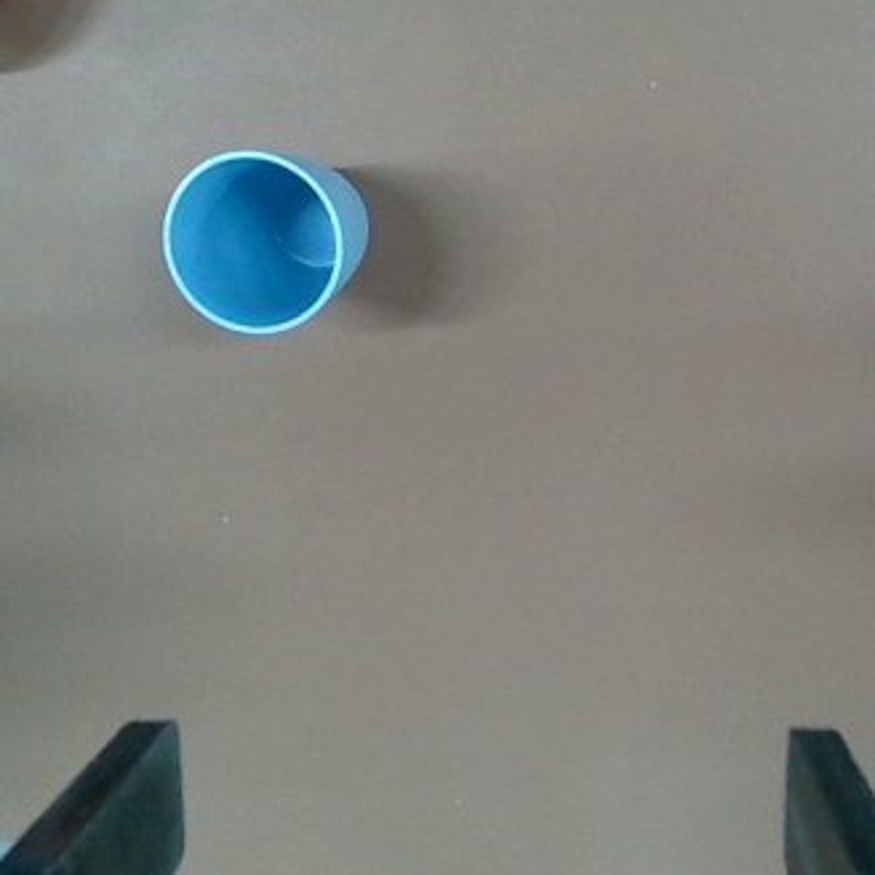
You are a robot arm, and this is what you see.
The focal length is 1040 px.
- find the forward offset of the blue cup at pixel (268, 233) from the fingertips along the gripper's axis
[metres] Tell me briefly.
- 0.388 m or so.
- Looking at this wrist-camera photo, should the end effector go up or down to be pointed right at the blue cup at pixel (268, 233)? Answer in a sentence.
- Shift up, then it points at the blue cup at pixel (268, 233).
- Figure out whether the blue cup at pixel (268, 233) lies left or right of the hand. Tell me briefly.
- Left, I think.
